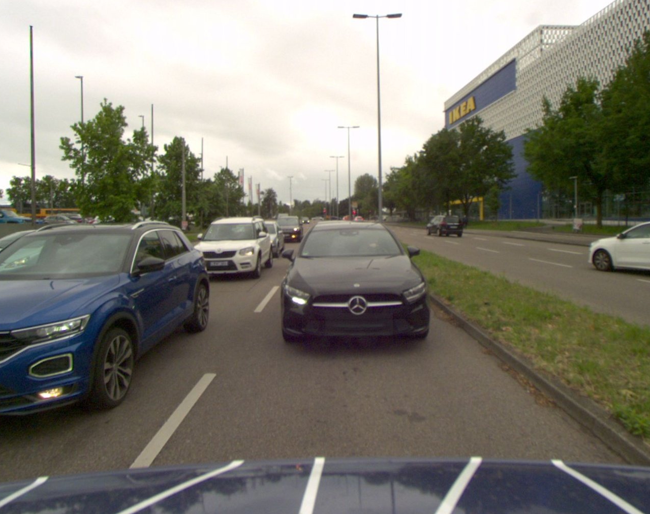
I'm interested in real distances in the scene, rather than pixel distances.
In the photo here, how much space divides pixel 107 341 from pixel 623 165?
4071 cm

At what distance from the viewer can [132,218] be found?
34.0 m

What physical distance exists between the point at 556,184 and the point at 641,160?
17060mm

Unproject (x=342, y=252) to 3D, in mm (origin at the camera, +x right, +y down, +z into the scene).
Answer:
(295, -100, 8249)

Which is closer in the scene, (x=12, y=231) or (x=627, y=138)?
(x=12, y=231)

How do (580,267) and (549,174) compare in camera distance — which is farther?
(549,174)

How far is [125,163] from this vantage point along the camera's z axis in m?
32.8

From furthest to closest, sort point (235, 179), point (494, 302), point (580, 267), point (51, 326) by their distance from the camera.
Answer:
point (235, 179) > point (580, 267) > point (494, 302) > point (51, 326)

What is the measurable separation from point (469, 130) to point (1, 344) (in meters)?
64.7

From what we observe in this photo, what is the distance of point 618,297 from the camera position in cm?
900

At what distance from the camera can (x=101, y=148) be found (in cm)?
3284

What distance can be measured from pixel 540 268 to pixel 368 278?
10.9 meters

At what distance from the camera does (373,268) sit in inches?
239

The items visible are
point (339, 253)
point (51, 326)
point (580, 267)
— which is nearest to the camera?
point (51, 326)

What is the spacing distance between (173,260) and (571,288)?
28.4ft

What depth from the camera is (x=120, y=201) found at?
32706 millimetres

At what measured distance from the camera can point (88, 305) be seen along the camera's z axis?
3.87 m

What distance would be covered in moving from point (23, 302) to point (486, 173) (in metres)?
63.9

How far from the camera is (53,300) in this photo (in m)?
3.94

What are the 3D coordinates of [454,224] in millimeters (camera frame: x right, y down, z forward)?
(9469, -2456, 34105)

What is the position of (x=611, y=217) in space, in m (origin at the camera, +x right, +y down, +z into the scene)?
(36.77, -5.22, 59.83)

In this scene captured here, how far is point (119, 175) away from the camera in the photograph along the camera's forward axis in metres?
33.3
